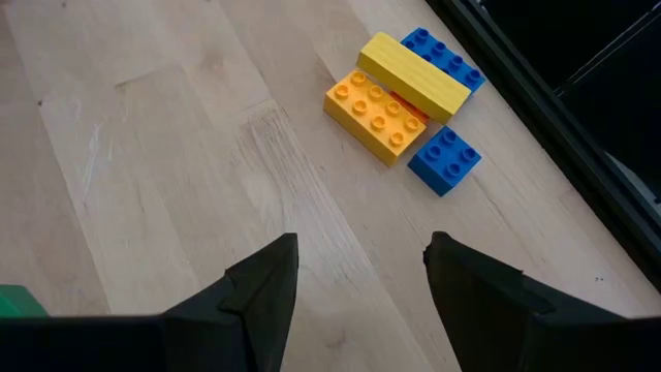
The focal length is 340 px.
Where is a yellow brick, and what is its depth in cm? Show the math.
Location: (398, 67)
Opposite edges: (365, 45), (457, 108)
Apparent size = √((457 - 365)² + (108 - 45)²) = 112 px
Real size ≈ 7.1 cm
Depth = focal length × real size / apparent size = 340 × 7.1 / 112 = 21.6 cm
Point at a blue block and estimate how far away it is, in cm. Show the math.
Location: (444, 160)
Opposite edges: (425, 181), (462, 141)
Apparent size = √((462 - 425)² + (181 - 141)²) = 54 px
Real size ≈ 3.5 cm
Depth = focal length × real size / apparent size = 340 × 3.5 / 54 = 22.0 cm
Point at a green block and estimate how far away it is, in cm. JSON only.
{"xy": [19, 305], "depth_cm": 16.5}
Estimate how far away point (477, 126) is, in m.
0.249
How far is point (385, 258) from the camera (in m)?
0.208
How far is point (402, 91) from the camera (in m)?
0.217
